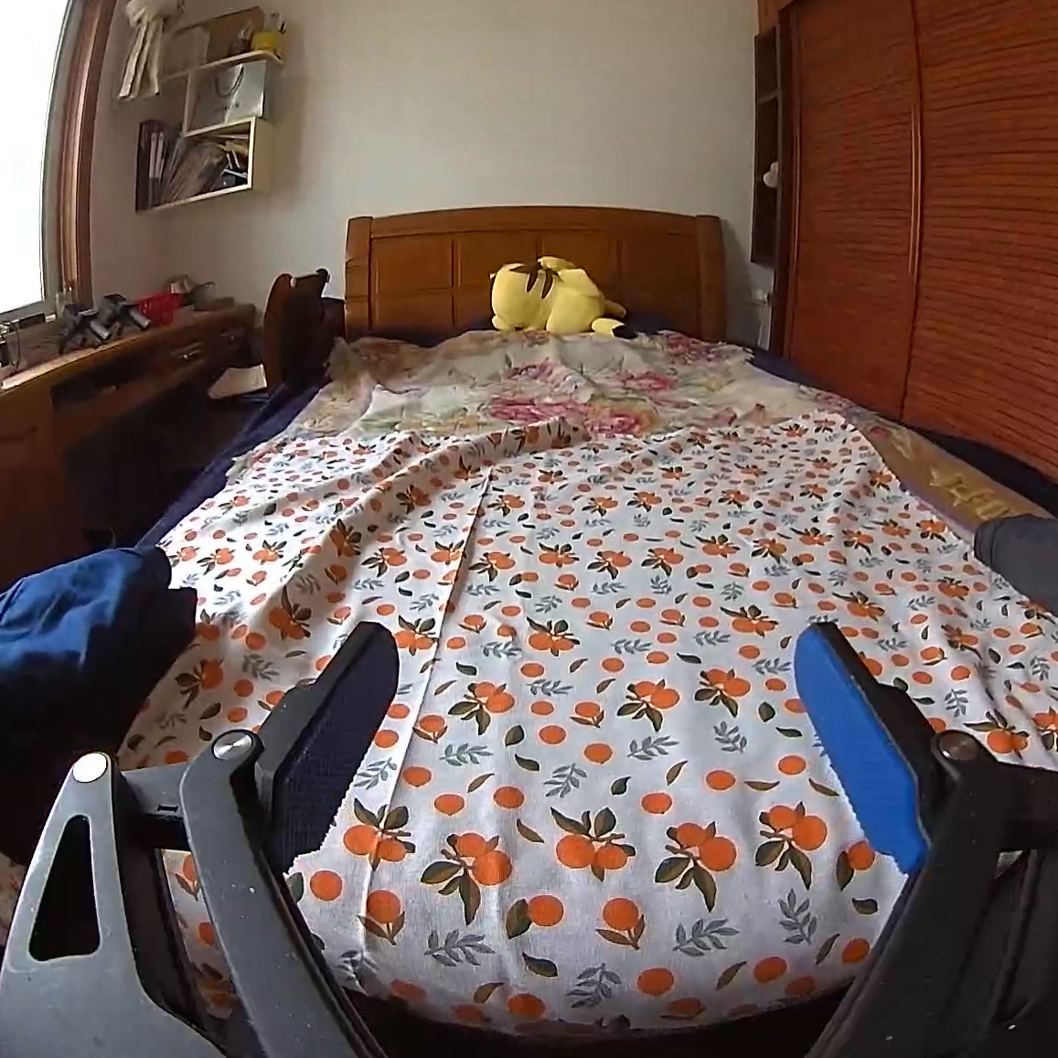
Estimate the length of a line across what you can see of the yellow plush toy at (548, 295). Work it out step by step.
True size ≈ 35.5 cm
Edges: (492, 294), (604, 296)
Apparent size = sqrt((604 - 492)^2 + (296 - 294)^2) = 112 px
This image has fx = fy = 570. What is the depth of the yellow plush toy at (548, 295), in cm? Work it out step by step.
Distance from the camera = focal length * true size / apparent size = 570 * 35.5 / 112 = 180.7 cm
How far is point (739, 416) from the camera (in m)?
1.164
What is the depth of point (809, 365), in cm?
163.9
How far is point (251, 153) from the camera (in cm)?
140.6
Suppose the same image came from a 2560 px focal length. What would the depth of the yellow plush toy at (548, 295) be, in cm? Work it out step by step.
Distance from the camera = focal length * true size / apparent size = 2560 * 35.5 / 112 = 811.4 cm
